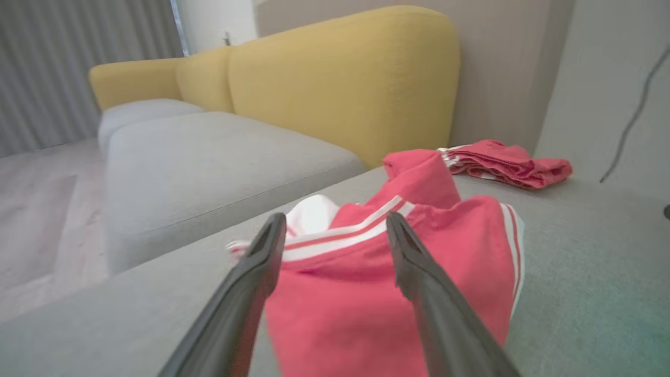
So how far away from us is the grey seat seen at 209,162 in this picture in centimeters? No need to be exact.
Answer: 57 cm
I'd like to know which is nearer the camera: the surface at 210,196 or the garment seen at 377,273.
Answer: The garment seen at 377,273
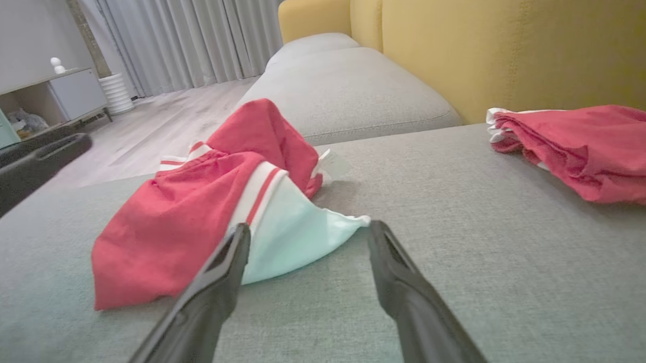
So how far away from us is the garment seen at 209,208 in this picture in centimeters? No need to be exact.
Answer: 18 cm
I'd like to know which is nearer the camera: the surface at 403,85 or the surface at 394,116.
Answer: The surface at 394,116
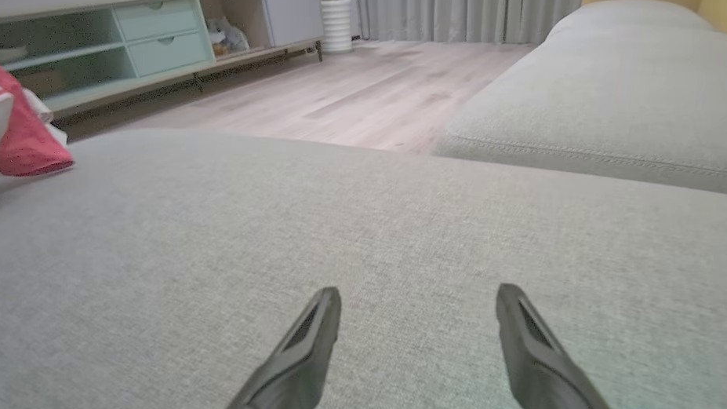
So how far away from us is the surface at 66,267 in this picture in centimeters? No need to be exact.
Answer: 23 cm
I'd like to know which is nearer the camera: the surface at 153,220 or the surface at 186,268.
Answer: The surface at 186,268
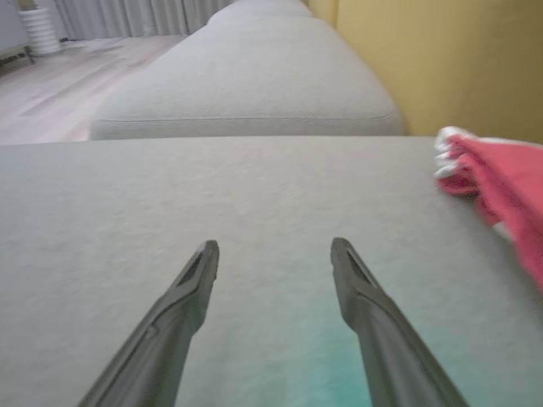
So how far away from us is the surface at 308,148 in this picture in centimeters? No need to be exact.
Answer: 27 cm
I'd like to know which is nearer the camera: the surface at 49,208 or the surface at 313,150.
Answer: The surface at 49,208
